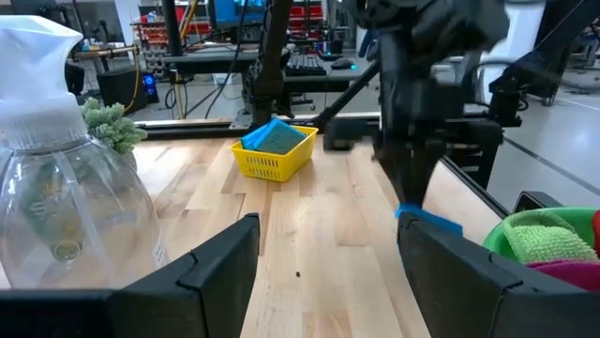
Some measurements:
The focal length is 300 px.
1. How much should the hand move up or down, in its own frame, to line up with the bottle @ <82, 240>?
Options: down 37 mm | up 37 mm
down 37 mm
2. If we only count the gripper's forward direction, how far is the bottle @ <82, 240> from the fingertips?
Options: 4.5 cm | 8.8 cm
4.5 cm
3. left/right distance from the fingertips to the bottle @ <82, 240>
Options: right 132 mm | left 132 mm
left 132 mm
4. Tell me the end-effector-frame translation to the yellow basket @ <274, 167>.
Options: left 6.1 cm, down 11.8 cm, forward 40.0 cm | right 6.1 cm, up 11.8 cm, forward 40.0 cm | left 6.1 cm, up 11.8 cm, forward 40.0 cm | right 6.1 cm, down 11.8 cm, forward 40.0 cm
left 6.1 cm, down 11.8 cm, forward 40.0 cm
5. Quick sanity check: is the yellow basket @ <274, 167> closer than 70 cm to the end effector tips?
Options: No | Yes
Yes
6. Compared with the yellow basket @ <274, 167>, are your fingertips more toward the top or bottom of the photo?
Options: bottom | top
bottom
